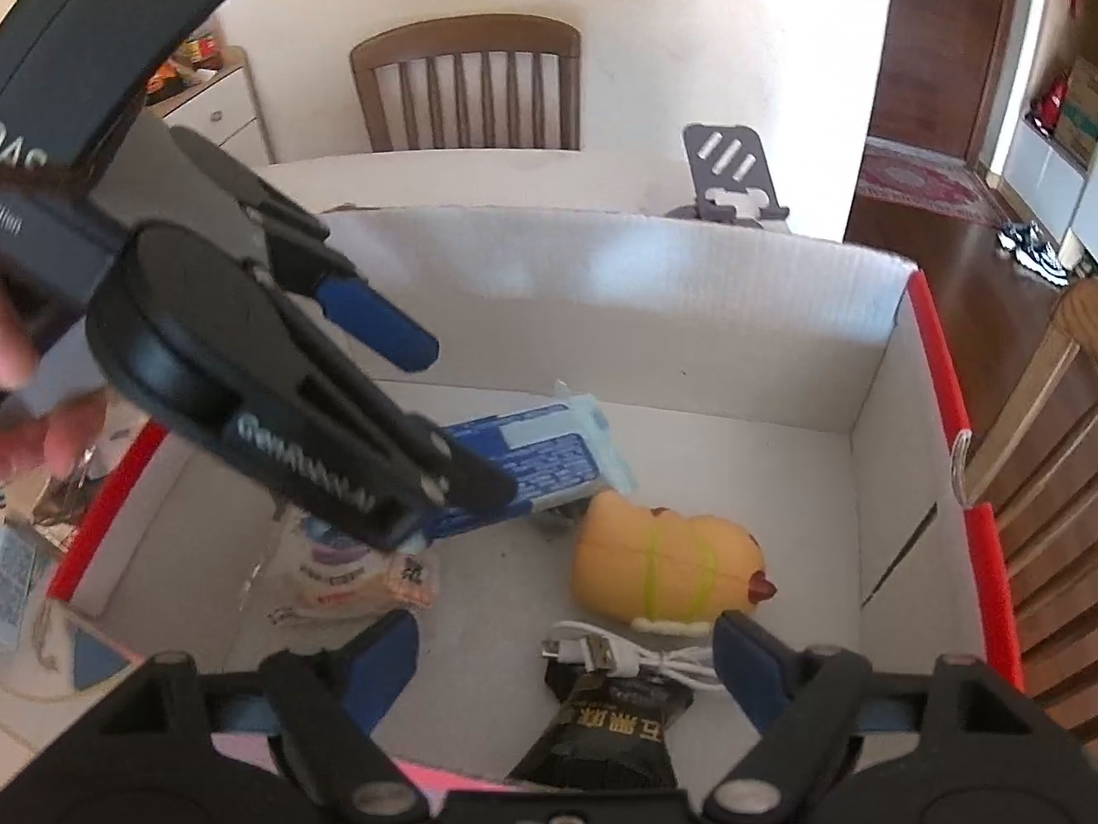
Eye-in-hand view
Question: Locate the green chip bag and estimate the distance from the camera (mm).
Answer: I don't see any green chip bag in this image.

Question: Find a black sachet. Give the pixel, then the depth in mm.
Answer: column 616, row 731, 177 millimetres

Question: Give the pixel coordinates of the yellow toy.
Answer: column 665, row 566

